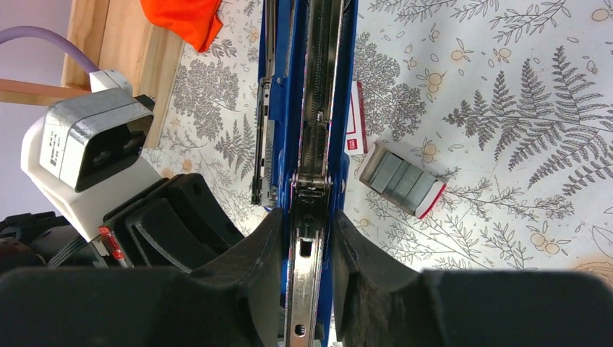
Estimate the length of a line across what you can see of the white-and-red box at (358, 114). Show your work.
Physical size ≈ 6.7 cm
Edges: (356, 154), (360, 84)
Size in pixels = sqrt((360 - 356)^2 + (154 - 84)^2) = 70 px
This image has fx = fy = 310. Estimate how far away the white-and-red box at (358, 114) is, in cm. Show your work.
Distance = focal length * physical size / size in pixels = 310 * 6.7 / 70 = 29.7 cm
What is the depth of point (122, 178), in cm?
18.2
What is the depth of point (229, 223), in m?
0.202
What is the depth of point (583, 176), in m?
0.218
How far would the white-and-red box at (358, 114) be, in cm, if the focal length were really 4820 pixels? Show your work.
Distance = focal length * physical size / size in pixels = 4820 * 6.7 / 70 = 461.3 cm
